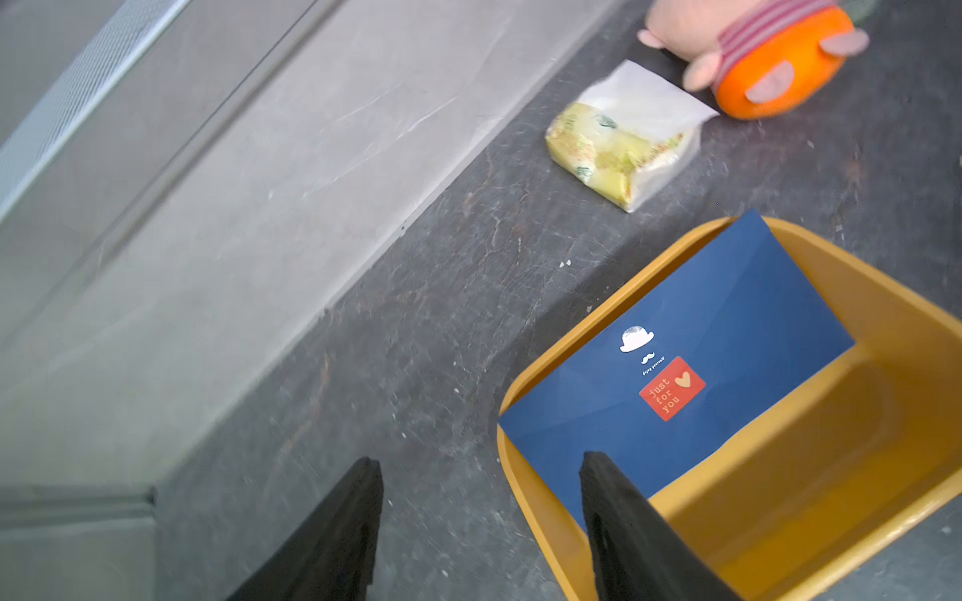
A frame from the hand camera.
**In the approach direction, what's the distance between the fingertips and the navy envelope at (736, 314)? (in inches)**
About 4.7 in, forward only.

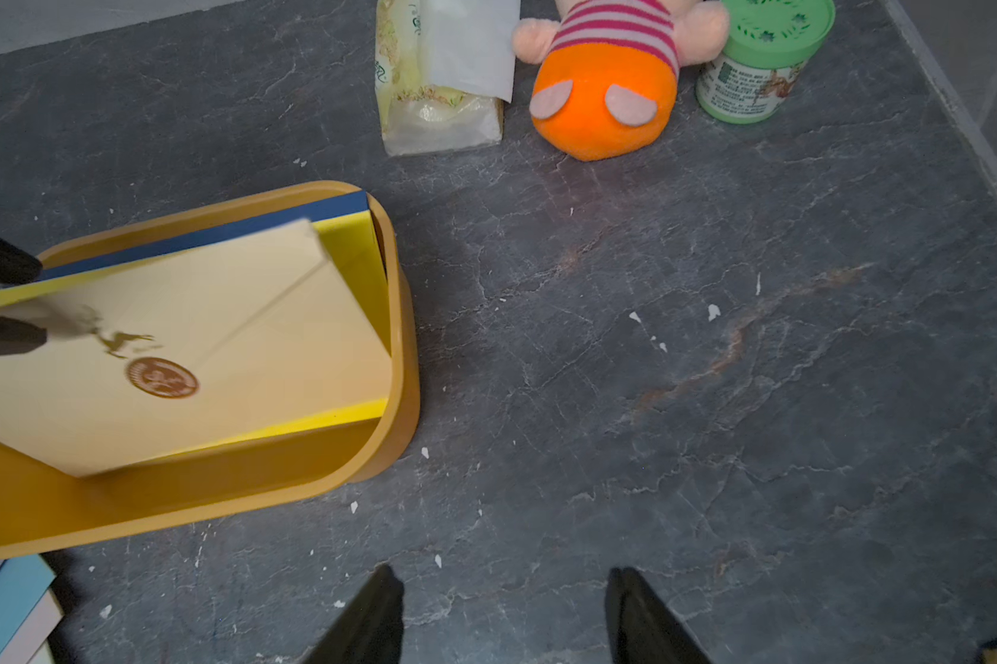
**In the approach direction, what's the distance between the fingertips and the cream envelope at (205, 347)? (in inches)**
About 4.5 in, forward only.

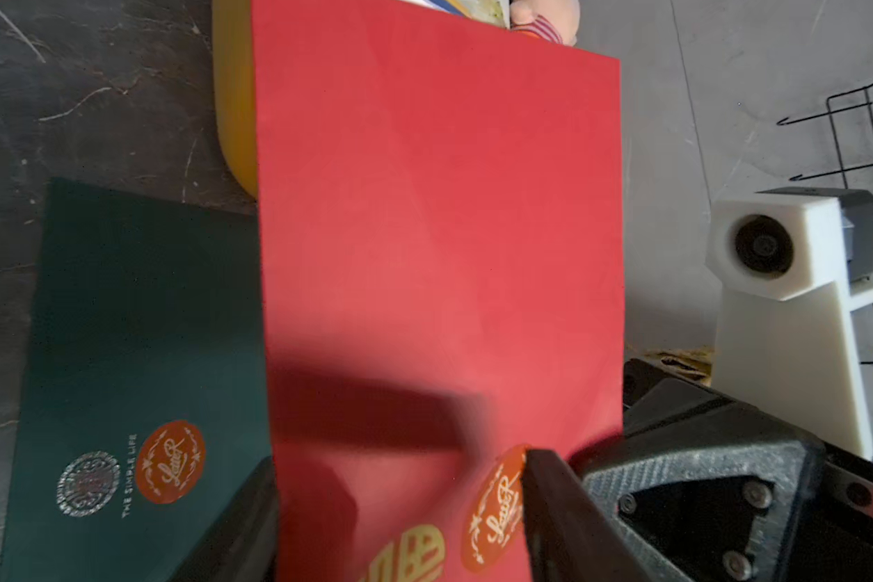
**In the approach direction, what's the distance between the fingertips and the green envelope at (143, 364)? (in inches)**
About 3.6 in, forward only.

